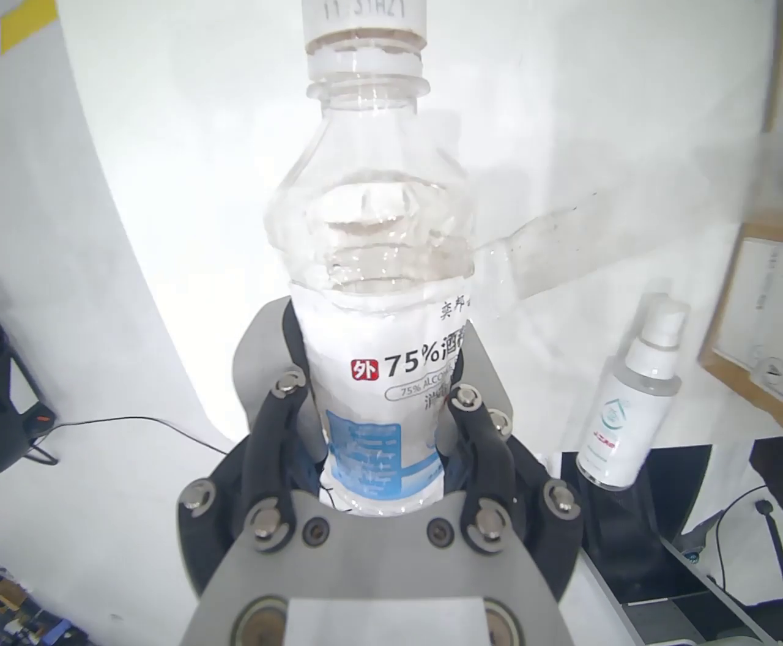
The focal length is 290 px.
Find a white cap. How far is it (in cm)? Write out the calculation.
Position in the image: (651, 355)
Edges: (647, 376), (667, 296)
Span in pixels = sqrt((667 - 647)**2 + (376 - 296)**2) = 82 px
Real span ~ 5.0 cm
Depth = focal length * real span / span in pixels = 290 * 5.0 / 82 = 17.7 cm
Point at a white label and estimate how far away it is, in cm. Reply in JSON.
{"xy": [626, 418], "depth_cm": 18.2}
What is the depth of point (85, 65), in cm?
15.4
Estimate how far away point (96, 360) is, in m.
1.078
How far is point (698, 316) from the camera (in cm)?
18.2
